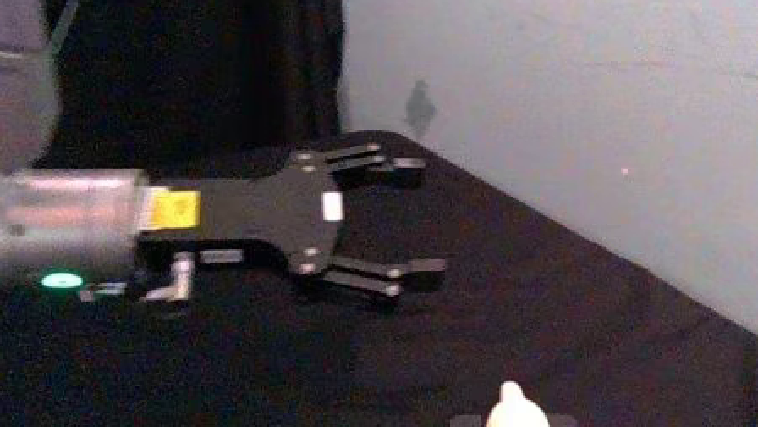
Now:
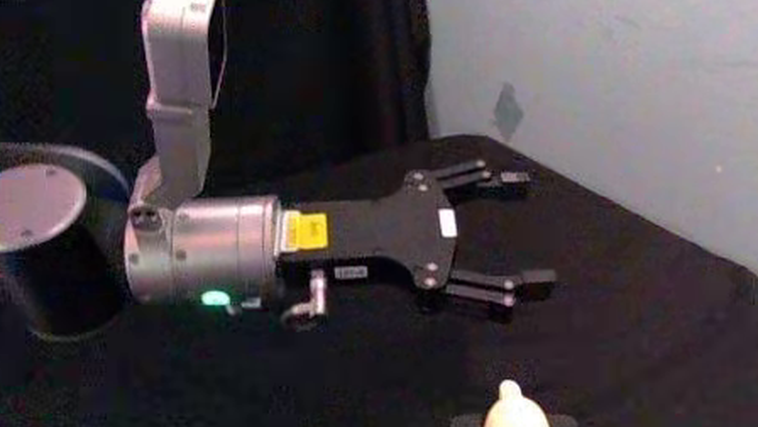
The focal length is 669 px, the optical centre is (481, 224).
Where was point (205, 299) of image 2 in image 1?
[49, 280]
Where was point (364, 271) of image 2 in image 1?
[237, 255]
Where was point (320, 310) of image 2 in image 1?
[182, 296]
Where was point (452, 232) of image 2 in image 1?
[336, 217]
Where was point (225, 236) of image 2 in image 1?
[74, 210]
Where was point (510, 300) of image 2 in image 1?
[393, 290]
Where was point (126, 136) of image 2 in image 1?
hidden
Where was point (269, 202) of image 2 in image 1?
[130, 176]
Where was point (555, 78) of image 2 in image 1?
[467, 77]
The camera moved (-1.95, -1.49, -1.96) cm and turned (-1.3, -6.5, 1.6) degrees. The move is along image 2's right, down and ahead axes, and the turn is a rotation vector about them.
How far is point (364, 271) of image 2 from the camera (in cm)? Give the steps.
Same point in image 1: (237, 255)
Lens distortion: small
Corrected for the turn = (237, 255) rotated by (1.3, 6.5, -1.6) degrees = (321, 245)
Parallax in x = 321 - 364 = -43 px
Pixels from centre = 321 - 481 = -160 px
Depth = (focal length * move right - pixels from centre * move ahead) / parallax = (669 * (-1.95) - (-160) * (-1.96)) / (-43) = (-1304.55 - 313.6) / (-43) = -1618.15 / (-43) = 37.6 cm
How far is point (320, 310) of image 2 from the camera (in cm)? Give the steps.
Same point in image 1: (182, 296)
Lens distortion: small
Corrected for the turn = (182, 296) rotated by (1.3, 6.5, -1.6) degrees = (271, 285)
Parallax in x = 271 - 320 = -49 px
Pixels from centre = 271 - 481 = -210 px
Depth = (focal length * move right - pixels from centre * move ahead) / parallax = (669 * (-1.95) - (-210) * (-1.96)) / (-49) = (-1304.55 - 411.6) / (-49) = -1716.15 / (-49) = 35.0 cm
